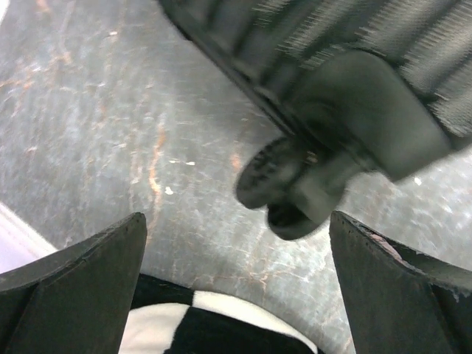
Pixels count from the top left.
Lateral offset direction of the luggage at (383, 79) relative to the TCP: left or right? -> Right!
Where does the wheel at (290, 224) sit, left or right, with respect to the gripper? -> Confirmed: right.
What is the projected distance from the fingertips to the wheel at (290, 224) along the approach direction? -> 2.0 cm along the approach axis.
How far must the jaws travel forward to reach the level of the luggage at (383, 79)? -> Around 3.8 cm forward.
